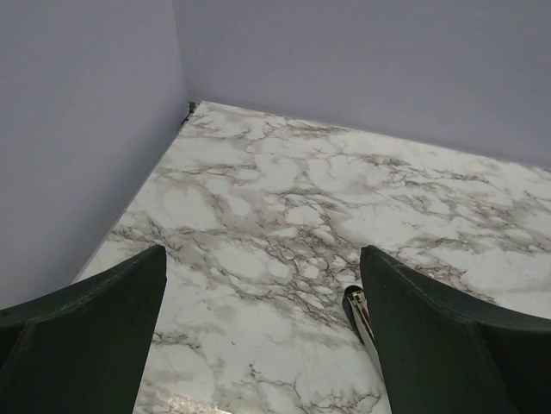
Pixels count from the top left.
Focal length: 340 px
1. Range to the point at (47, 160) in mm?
It's about 393 millimeters away.
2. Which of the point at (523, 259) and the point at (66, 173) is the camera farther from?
The point at (523, 259), it's more distant.
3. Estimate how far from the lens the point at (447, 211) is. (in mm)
It's about 553 millimeters away.
